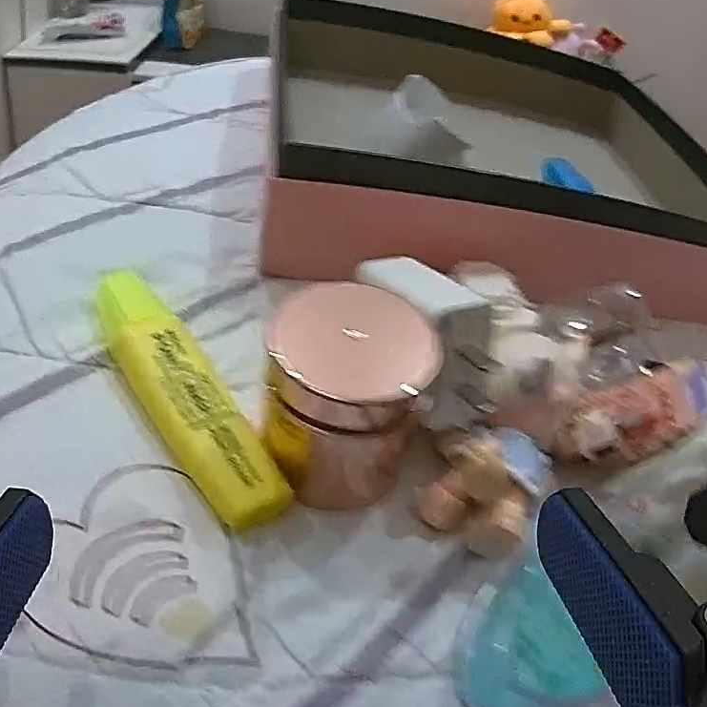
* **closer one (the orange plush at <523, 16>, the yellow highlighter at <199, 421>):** The yellow highlighter.
